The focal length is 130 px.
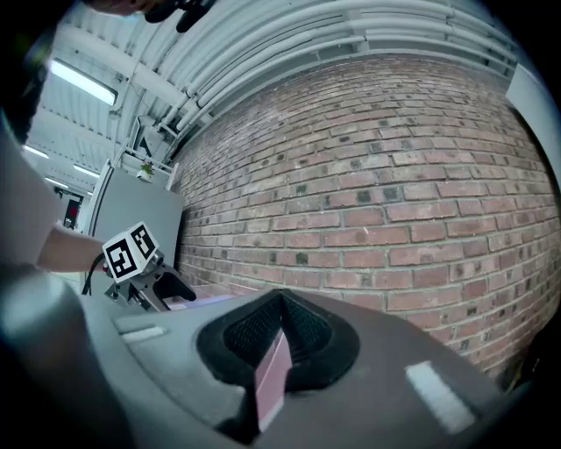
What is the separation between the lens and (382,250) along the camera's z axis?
0.974 ft

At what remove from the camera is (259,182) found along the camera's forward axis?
0.56m

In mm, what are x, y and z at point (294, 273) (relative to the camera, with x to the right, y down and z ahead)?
(43, 153, 400)

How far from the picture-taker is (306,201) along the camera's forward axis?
0.43 metres

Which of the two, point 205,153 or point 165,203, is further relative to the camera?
point 205,153

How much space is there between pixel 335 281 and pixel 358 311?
310 millimetres

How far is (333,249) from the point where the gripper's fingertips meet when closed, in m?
0.30

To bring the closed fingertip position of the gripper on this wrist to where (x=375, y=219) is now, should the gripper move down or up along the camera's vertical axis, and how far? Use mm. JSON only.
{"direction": "up", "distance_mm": 66}

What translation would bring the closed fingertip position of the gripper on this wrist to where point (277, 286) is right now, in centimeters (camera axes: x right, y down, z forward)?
(-0.3, 15.3, 30.9)

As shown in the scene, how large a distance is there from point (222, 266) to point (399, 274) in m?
0.65

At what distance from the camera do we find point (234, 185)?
64.3cm

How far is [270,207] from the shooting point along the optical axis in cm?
50.0

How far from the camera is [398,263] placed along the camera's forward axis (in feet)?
0.88

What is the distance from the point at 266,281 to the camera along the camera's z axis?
44.0 cm

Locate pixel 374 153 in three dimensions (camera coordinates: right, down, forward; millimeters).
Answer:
(312, -233, 352)

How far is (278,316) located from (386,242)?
348 millimetres

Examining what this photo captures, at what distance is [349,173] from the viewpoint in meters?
0.39

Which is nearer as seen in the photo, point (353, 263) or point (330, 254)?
point (353, 263)

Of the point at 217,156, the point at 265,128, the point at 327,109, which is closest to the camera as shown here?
the point at 327,109

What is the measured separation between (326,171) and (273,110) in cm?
60.9

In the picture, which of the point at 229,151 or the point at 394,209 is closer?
the point at 394,209

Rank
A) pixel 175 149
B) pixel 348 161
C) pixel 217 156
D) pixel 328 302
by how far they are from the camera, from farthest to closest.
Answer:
pixel 175 149, pixel 217 156, pixel 348 161, pixel 328 302

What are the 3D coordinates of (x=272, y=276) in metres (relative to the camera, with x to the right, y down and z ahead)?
(-0.028, 0.179, 0.433)

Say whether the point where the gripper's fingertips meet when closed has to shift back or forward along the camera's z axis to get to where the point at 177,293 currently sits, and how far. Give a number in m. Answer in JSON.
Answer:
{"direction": "forward", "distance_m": 0.135}

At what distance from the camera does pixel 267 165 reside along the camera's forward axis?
0.56 metres

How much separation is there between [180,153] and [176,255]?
5.369 ft

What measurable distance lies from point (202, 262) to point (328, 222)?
661mm
